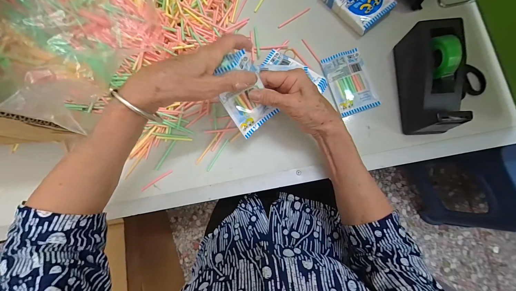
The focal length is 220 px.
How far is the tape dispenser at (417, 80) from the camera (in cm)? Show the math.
Edges: (426, 20), (438, 133)
Actual span ≈ 16.4 cm
Span in the image = √((438 − 426)² + (133 − 20)²) = 114 px
Distance = focal length × actual span / span in the image = 220 × 16.4 / 114 = 31.6 cm
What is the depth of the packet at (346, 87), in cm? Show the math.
Edges: (338, 53), (361, 111)
Actual span ≈ 10.5 cm
Span in the image = √((361 − 338)² + (111 − 53)²) = 62 px
Distance = focal length × actual span / span in the image = 220 × 10.5 / 62 = 37.3 cm
